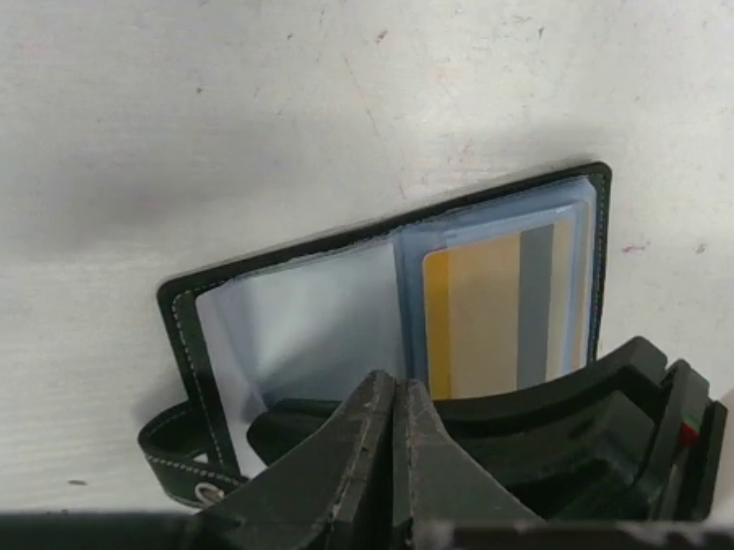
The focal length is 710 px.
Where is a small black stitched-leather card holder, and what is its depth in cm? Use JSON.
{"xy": [449, 294], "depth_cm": 23.3}
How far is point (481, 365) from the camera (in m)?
0.25
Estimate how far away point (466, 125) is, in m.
0.22
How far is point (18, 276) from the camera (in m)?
0.18
